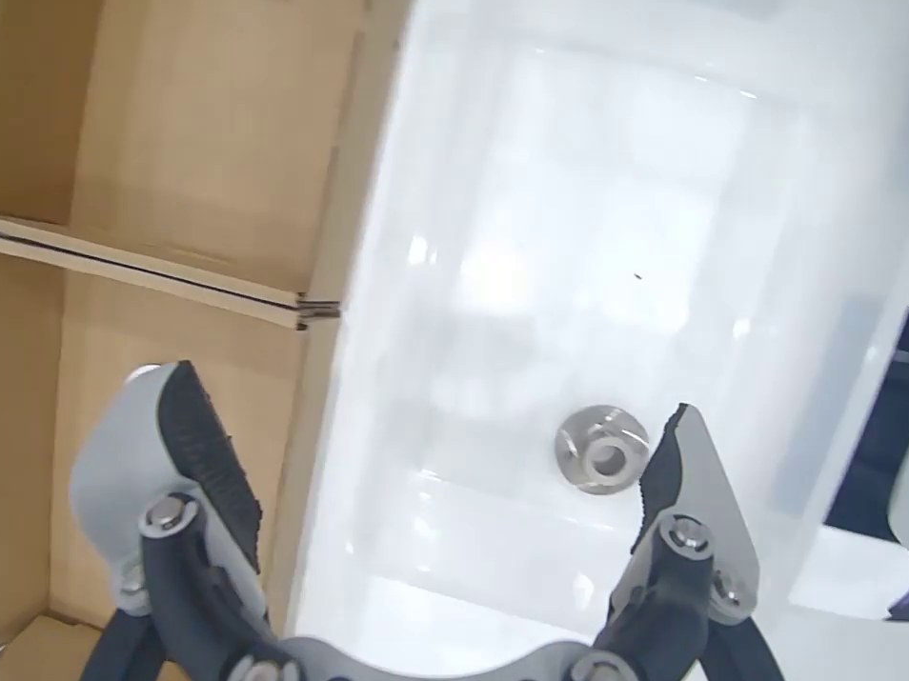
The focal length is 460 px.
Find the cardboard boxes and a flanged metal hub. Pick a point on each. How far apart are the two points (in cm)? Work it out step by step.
Cardboard boxes: at (13, 158), depth ≈ 25.8 cm
Flanged metal hub: at (597, 452), depth ≈ 26.8 cm
Offset in the image plane ≈ 39.3 cm
Depth offset = 26.8 - 25.8 = 1.0 cm
Distance = √(offset in the image plane² + depth offset²) = √(39.3² + 1.0²) = 39.3 cm
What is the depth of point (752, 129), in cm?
24.7
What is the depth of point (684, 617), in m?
0.068
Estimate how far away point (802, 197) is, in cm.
25.0
